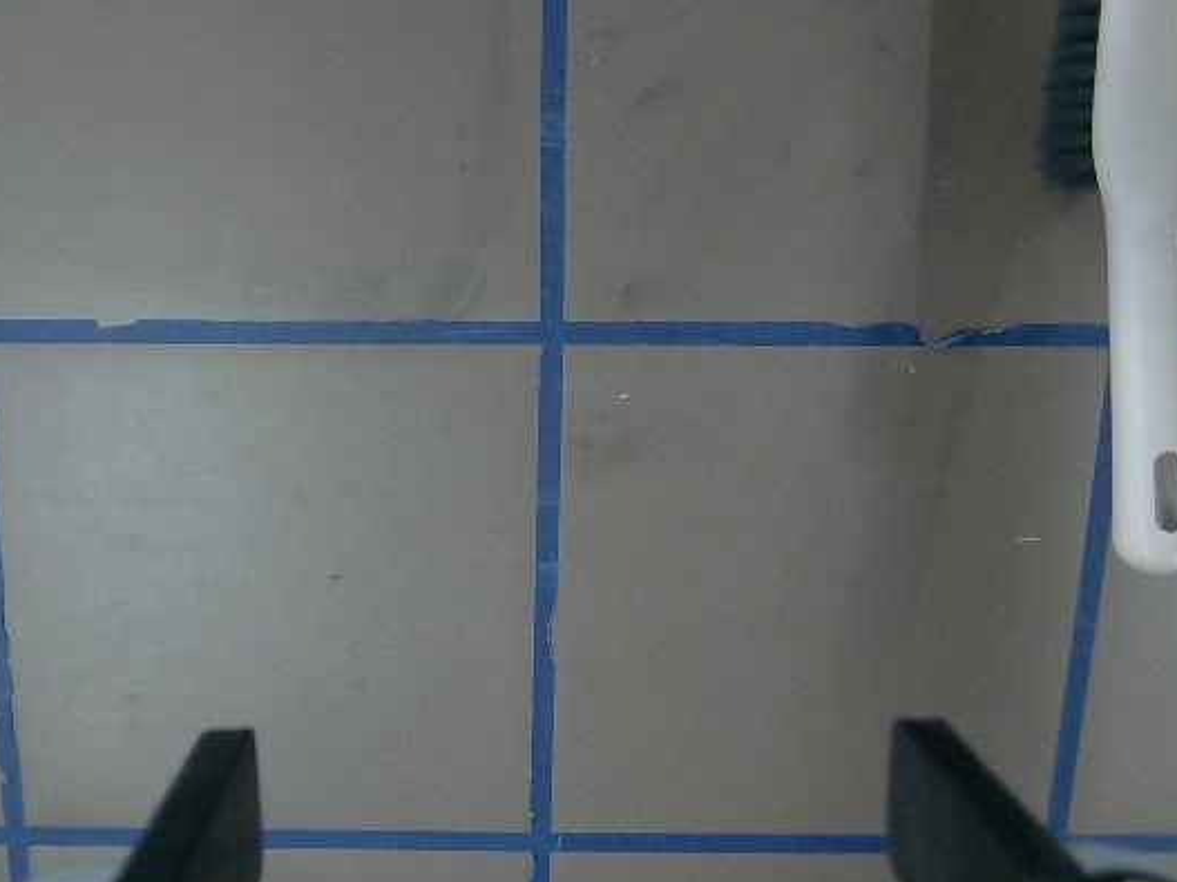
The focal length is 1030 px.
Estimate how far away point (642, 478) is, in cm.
44.5
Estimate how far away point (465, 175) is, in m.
0.419
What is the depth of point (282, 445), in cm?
44.4
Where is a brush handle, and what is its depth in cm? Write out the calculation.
Position in the image: (1153, 501)
Opposite edges: (1148, 221), (1154, 572)
Apparent span = √((1154 - 1148)² + (572 - 221)²) = 351 px
Real span ≈ 12.3 cm
Depth = focal length · real span / apparent span = 1030 · 12.3 / 351 = 36.1 cm
